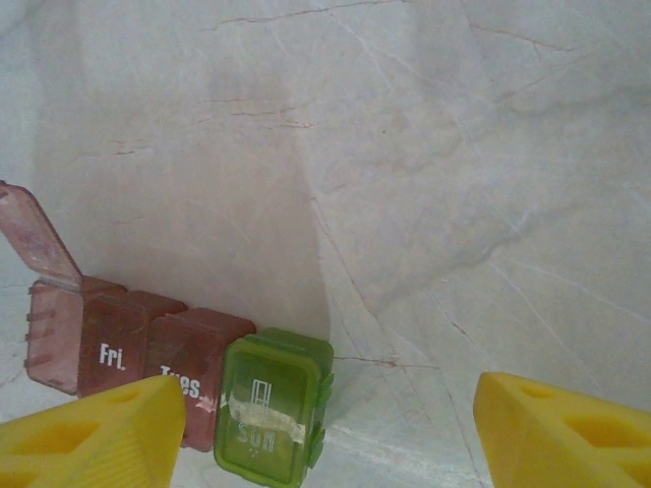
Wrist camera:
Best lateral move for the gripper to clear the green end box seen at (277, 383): right.
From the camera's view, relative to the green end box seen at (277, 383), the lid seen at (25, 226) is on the left.
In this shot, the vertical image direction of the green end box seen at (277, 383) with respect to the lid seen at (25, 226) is down.
